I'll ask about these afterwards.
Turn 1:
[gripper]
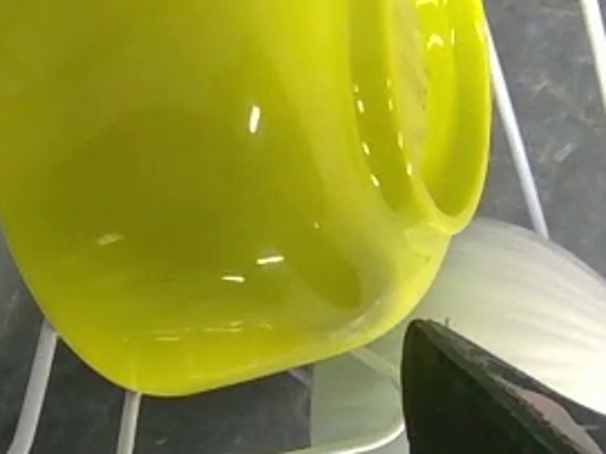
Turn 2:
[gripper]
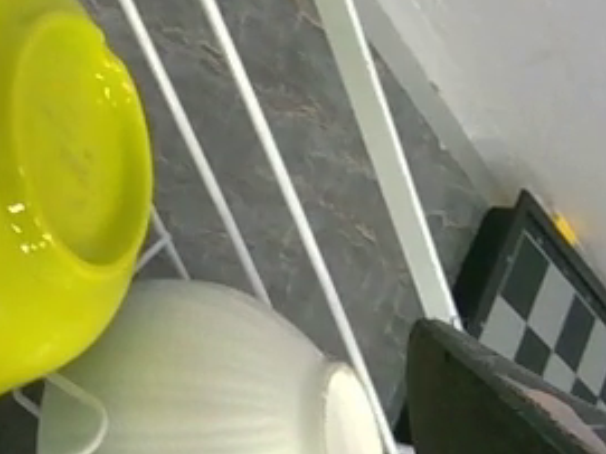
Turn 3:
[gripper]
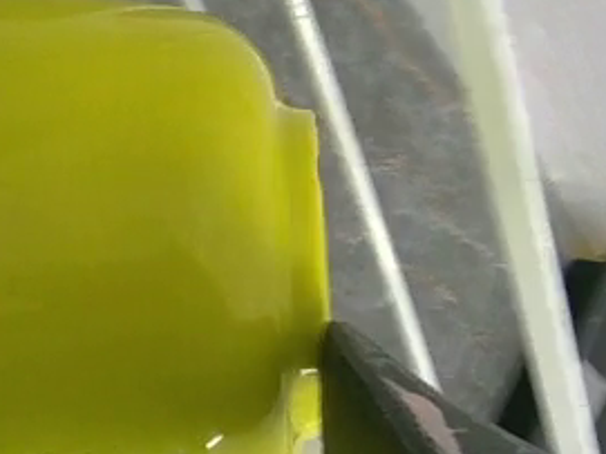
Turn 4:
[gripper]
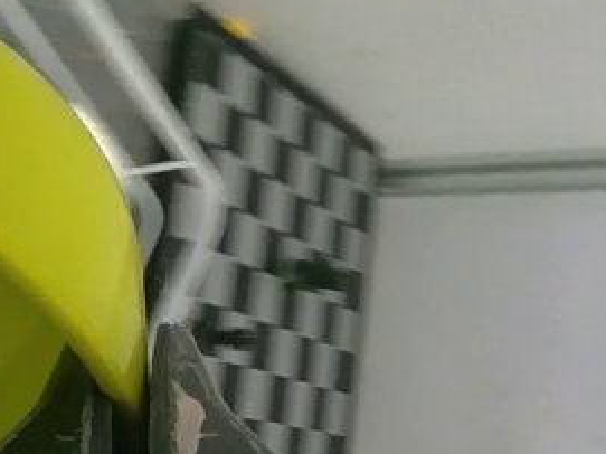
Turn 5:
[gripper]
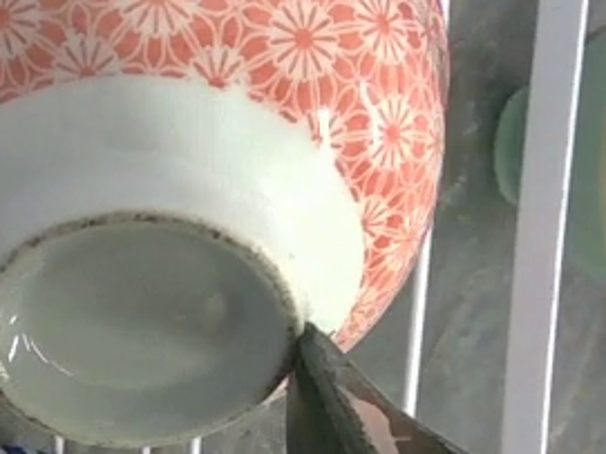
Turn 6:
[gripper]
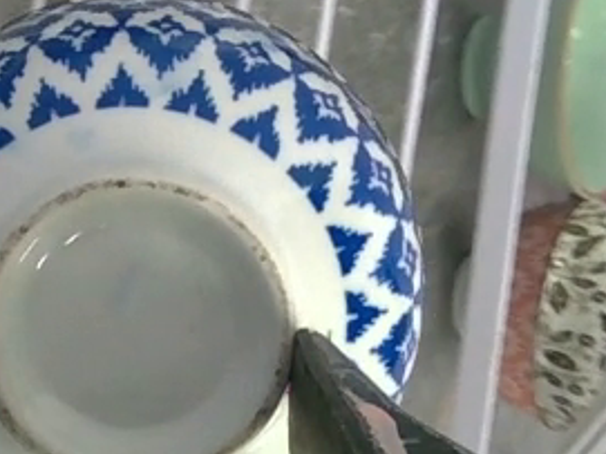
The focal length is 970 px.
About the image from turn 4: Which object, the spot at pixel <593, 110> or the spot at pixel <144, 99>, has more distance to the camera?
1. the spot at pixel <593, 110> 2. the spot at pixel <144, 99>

1.

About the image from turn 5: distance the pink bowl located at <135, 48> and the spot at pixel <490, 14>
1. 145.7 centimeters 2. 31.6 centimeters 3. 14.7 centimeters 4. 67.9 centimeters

2.

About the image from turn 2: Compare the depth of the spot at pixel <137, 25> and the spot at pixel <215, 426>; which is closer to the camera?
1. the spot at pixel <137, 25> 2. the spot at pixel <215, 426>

2.

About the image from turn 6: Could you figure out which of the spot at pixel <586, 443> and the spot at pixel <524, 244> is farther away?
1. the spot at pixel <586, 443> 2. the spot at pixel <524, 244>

1.

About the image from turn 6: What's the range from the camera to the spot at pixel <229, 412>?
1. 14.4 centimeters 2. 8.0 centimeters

1.

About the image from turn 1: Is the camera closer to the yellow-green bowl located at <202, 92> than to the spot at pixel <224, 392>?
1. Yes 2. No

1.

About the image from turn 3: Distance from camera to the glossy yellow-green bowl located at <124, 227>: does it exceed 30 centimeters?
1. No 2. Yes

1.

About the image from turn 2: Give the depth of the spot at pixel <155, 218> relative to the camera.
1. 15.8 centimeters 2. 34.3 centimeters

2.

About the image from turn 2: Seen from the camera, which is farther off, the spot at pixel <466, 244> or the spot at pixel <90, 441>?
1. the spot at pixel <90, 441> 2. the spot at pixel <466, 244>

2.

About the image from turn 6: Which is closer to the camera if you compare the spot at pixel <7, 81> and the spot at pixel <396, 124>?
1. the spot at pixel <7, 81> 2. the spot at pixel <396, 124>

1.

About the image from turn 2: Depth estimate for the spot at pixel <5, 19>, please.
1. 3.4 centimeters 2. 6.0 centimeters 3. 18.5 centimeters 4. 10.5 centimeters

3.

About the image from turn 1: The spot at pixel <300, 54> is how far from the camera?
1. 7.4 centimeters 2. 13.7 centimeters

2.

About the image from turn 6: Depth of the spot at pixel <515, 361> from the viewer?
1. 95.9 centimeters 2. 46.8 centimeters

2.

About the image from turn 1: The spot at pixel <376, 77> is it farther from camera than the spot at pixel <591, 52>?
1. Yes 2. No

2.

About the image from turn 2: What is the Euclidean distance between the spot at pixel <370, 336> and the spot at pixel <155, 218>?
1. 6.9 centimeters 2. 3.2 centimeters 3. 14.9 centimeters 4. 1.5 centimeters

3.

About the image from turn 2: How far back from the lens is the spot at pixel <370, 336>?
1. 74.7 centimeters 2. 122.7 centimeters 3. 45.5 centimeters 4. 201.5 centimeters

3.

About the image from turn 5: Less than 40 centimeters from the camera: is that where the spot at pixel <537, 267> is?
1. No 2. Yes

2.

